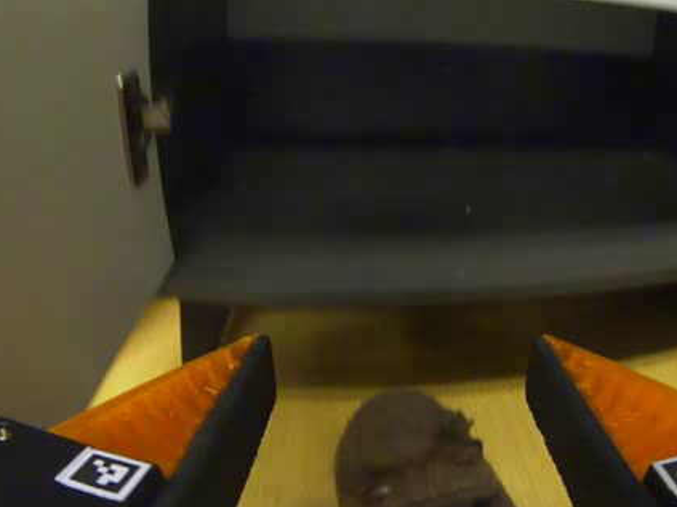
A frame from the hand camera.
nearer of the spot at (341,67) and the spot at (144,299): The spot at (144,299)
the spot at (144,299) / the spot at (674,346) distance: 17 in
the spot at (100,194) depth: 9 in
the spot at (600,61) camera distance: 18 in
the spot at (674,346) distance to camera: 15 in
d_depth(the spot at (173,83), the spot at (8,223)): 6 in
